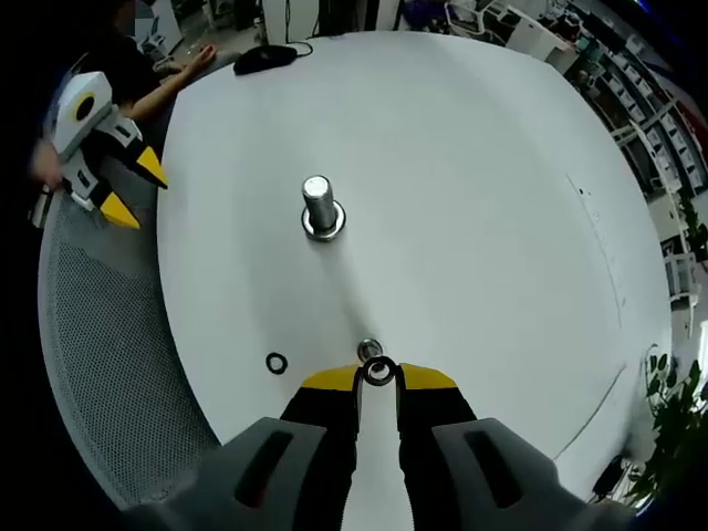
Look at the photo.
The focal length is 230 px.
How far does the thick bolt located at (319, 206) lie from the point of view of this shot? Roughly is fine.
151 mm
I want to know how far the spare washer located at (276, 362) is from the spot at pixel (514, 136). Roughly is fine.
416 mm
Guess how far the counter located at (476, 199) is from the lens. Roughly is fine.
226 mm
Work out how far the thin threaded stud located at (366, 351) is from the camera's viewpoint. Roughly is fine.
182 mm
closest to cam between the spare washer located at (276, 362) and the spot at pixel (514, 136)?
the spare washer located at (276, 362)
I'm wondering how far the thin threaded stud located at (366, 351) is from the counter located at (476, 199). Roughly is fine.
188 mm
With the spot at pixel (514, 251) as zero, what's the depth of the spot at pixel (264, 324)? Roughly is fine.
-36 mm
